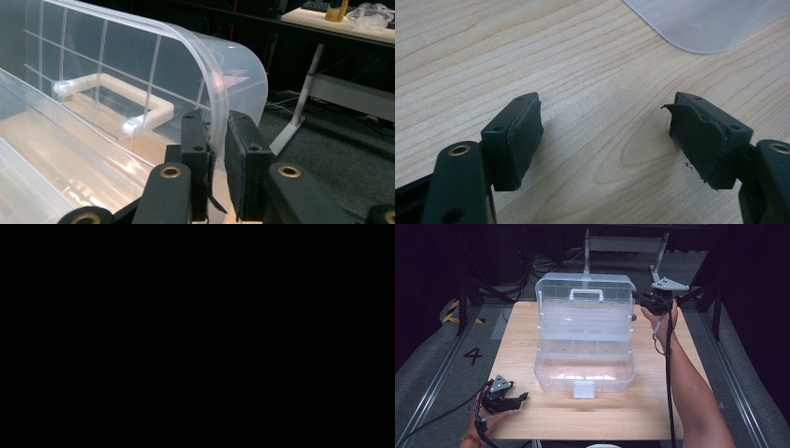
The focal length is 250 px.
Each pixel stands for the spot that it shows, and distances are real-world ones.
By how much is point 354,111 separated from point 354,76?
0.310 meters

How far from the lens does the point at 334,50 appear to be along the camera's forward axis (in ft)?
4.995

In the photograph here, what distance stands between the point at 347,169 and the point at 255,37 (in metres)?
0.977

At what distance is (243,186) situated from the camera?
0.259 ft

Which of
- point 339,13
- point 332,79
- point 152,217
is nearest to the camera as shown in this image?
point 152,217

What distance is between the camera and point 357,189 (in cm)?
125.5

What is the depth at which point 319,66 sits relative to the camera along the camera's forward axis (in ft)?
5.039

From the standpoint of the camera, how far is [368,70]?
1.492 meters

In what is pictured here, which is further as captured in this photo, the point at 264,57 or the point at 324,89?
the point at 264,57

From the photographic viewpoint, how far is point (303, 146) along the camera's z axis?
1.507 m

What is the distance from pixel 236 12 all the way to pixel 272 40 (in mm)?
739

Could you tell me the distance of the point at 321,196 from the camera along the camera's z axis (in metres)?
0.061

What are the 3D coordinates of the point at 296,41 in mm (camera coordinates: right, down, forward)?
(661, -472, 1704)

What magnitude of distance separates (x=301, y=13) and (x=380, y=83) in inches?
31.70

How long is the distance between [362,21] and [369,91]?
0.564 m

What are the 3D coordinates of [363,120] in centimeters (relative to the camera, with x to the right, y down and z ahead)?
(112.1, 5.9, 172.8)

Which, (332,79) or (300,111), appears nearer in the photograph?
(332,79)

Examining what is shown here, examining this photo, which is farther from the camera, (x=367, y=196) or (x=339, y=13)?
(x=367, y=196)

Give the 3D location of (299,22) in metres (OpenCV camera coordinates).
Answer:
(0.370, -0.326, 0.930)

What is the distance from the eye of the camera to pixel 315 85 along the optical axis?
4.805 ft

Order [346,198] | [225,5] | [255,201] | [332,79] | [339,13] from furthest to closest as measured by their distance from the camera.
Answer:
1. [225,5]
2. [332,79]
3. [346,198]
4. [339,13]
5. [255,201]

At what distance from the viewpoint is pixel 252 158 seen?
77mm

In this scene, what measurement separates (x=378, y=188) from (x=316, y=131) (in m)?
0.468
